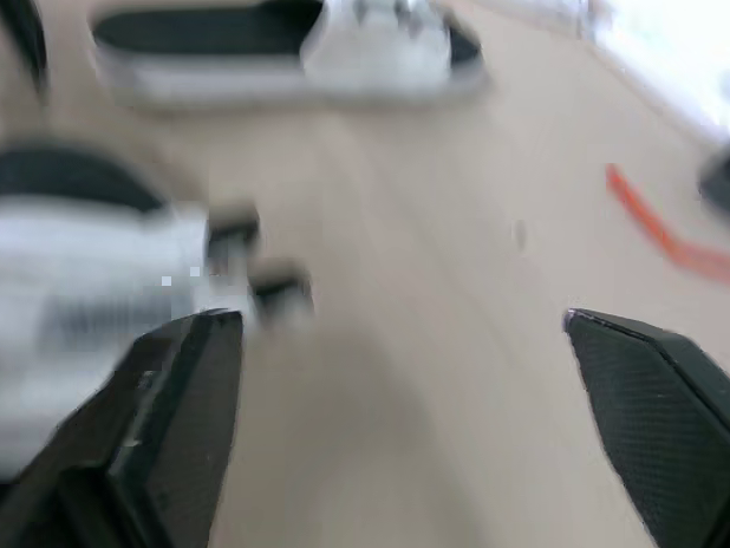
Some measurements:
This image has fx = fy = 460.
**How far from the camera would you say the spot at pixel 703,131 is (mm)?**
~413 mm

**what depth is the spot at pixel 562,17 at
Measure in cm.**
~49.2 cm

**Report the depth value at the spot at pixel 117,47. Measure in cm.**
~24.6 cm

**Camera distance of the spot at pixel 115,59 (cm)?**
~24.8 cm

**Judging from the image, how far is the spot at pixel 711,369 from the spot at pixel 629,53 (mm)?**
~505 mm

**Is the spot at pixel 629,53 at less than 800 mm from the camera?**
yes

